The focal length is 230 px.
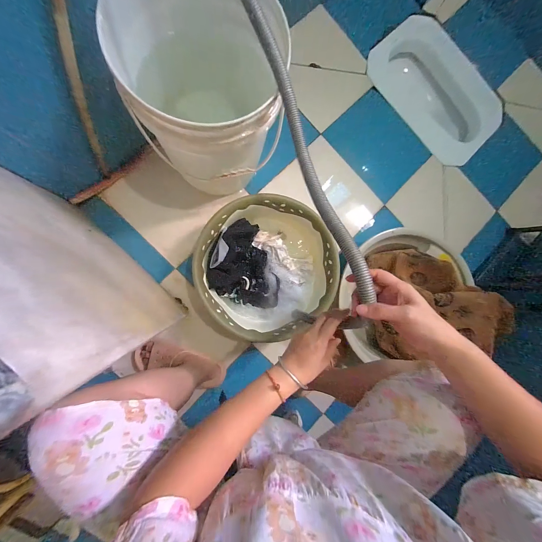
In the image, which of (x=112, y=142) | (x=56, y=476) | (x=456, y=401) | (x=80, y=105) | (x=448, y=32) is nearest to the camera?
(x=56, y=476)

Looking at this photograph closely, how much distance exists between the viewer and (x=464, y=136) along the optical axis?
0.984 meters

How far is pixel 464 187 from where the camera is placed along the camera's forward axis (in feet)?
3.219

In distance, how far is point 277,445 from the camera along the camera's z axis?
1.378 feet

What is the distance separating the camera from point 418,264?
71.6cm

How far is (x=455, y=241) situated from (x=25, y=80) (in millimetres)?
1383

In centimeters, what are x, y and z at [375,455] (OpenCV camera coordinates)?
(16.7, 29.3, 37.0)

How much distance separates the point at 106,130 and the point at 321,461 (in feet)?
2.686

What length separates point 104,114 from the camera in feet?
1.836

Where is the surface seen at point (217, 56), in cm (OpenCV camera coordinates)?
(-14.5, -57.9, 62.7)

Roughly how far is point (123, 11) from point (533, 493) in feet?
2.732

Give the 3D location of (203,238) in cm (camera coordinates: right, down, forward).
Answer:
(-17.2, -8.4, 59.3)

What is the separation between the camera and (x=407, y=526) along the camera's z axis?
0.793 ft

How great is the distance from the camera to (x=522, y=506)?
0.711 ft

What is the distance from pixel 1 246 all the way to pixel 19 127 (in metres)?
0.366

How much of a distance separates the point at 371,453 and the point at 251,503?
237 millimetres

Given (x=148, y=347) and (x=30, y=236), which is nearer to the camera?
(x=30, y=236)

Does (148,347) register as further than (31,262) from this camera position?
Yes

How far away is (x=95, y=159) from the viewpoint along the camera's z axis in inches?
23.42

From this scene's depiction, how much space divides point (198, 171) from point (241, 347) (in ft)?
1.666

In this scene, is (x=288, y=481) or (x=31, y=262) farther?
(x=31, y=262)

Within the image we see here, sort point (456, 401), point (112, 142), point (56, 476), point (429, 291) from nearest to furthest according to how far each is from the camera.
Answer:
point (56, 476) < point (456, 401) < point (112, 142) < point (429, 291)

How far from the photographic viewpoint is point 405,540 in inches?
8.32
